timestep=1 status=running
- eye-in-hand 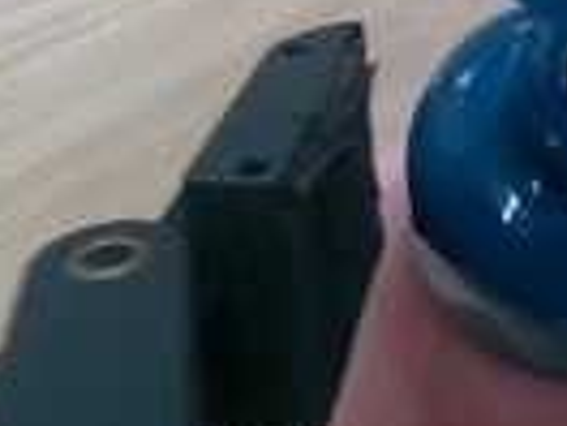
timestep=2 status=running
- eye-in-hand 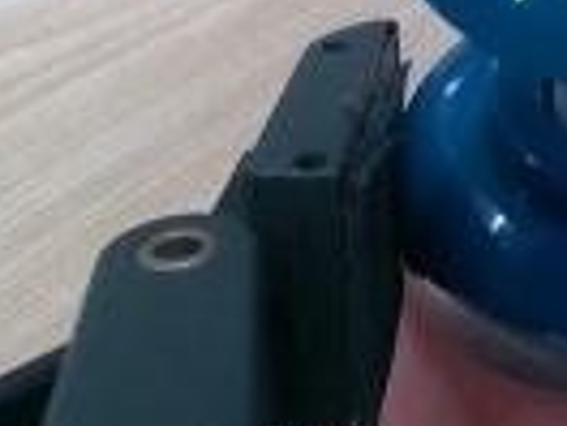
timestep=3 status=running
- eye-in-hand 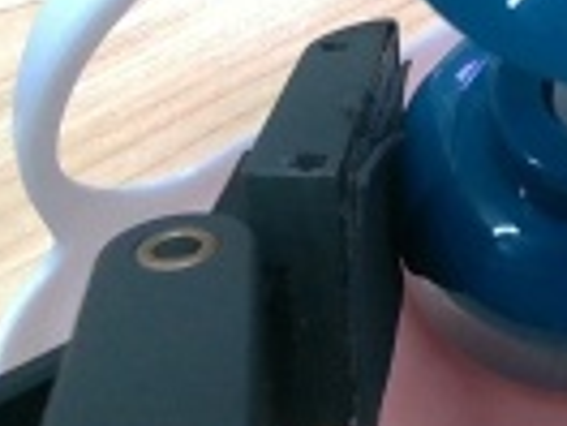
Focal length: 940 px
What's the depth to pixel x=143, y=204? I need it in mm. 123 millimetres.
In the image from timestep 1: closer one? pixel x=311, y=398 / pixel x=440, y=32 Pixel x=311, y=398.
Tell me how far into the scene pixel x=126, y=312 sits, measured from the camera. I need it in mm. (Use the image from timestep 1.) 72 millimetres.
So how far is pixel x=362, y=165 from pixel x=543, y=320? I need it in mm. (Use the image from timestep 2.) 23 millimetres.
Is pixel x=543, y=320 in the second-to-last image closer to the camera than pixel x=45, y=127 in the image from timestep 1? Yes.
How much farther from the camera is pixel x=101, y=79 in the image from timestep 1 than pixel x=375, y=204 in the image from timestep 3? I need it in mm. 168 millimetres.
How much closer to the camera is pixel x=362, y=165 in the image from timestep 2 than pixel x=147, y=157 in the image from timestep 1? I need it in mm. 158 millimetres.
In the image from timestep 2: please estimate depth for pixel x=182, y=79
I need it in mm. 268 millimetres.
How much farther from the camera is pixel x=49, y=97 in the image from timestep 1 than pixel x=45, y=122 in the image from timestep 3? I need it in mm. 147 millimetres.
